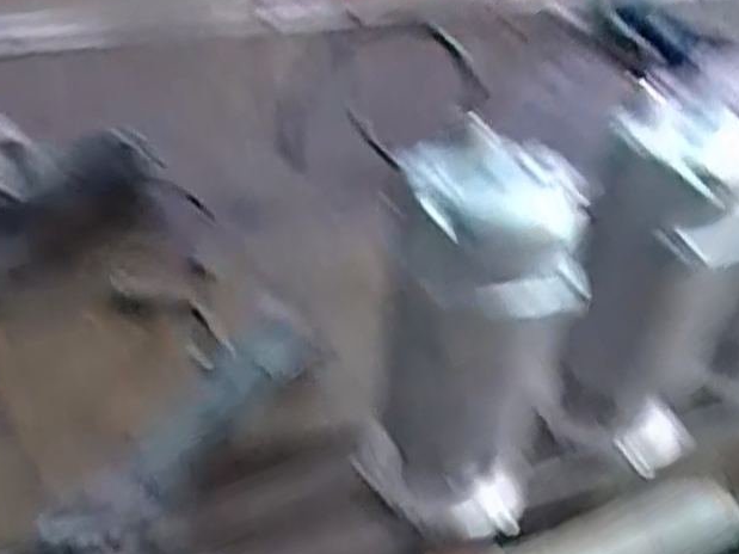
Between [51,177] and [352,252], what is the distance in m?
0.350

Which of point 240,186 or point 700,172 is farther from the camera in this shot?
point 240,186

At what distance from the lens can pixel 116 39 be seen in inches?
61.06

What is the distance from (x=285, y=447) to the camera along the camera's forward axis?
806 millimetres

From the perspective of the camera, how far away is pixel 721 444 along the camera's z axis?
3.083ft

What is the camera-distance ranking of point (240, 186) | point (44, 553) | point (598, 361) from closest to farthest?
1. point (44, 553)
2. point (598, 361)
3. point (240, 186)

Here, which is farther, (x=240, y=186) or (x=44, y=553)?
(x=240, y=186)

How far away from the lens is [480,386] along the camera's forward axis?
2.378 feet

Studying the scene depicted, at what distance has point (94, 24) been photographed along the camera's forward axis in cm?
151.3

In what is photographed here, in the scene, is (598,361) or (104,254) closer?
(598,361)

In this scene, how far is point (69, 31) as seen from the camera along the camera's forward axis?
1.499 m

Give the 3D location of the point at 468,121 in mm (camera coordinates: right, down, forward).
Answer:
(70, -110, 659)

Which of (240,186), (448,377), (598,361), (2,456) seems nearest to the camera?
(448,377)

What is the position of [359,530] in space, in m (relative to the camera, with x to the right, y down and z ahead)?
(-0.008, 0.202, 0.748)

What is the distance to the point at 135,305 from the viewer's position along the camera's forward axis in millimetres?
960

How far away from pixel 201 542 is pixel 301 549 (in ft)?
0.296

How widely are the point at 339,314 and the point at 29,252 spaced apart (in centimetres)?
33.0

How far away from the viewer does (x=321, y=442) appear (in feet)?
2.653

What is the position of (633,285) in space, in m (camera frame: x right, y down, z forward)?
(0.214, 0.007, 0.757)

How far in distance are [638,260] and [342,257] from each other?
0.335 meters

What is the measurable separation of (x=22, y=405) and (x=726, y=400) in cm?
69.5

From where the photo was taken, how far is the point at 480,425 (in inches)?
29.63

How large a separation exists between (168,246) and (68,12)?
2.245 feet
